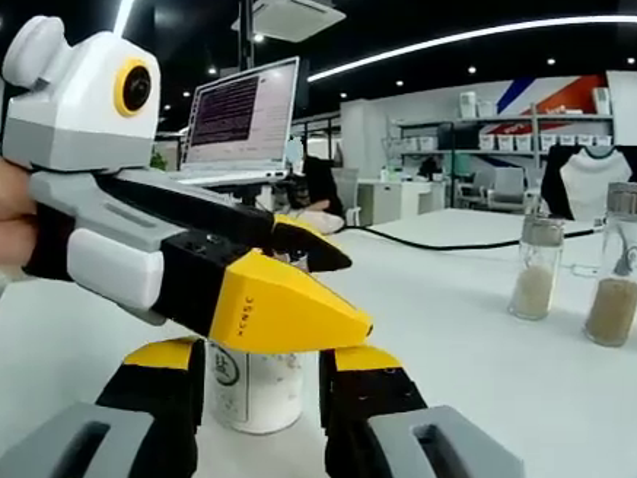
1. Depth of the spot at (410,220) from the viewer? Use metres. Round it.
About 0.79 m.
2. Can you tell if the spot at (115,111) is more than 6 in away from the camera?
nope
